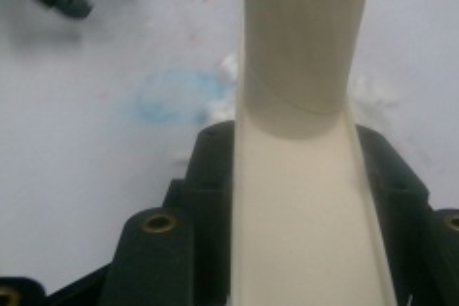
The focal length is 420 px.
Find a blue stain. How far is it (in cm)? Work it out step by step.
Pixel: (175, 93)
Edges: (134, 97), (225, 97)
Apparent size = 225 - 134 = 91 px
Physical size ≈ 5.0 cm
Depth = focal length × physical size / apparent size = 420 × 5.0 / 91 = 23.1 cm
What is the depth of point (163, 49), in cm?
25.9
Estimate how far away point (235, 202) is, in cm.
8.2
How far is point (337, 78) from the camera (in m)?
0.092
